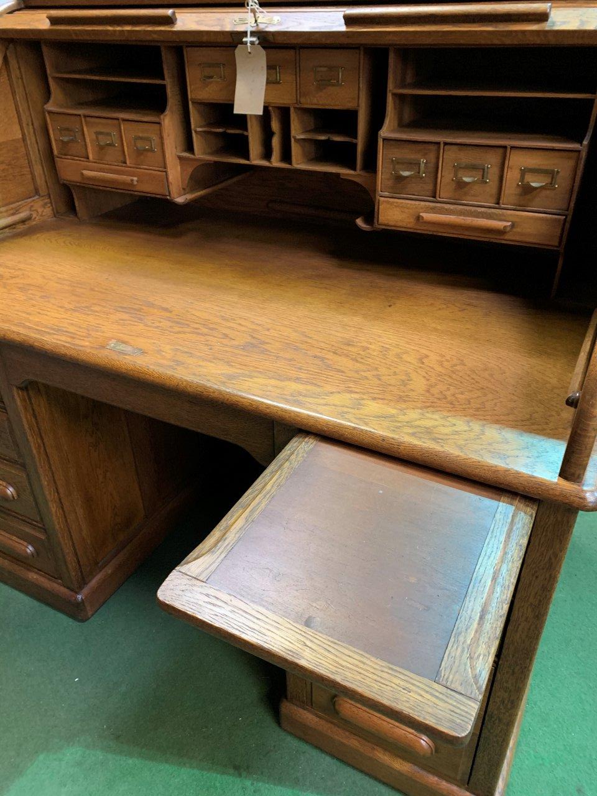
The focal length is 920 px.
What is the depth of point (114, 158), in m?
1.673
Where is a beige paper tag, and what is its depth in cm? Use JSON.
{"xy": [250, 79], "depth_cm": 147.4}
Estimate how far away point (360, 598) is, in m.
1.027
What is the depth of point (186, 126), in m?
1.611
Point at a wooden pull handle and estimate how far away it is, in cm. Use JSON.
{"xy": [112, 17], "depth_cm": 150.7}
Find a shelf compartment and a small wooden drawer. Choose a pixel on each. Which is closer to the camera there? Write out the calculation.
Shelf compartment: at (105, 62), depth ≈ 177.0 cm
Small wooden drawer: at (471, 221), depth ≈ 140.3 cm
Compare the depths: 140.3 < 177.0
Closer: small wooden drawer
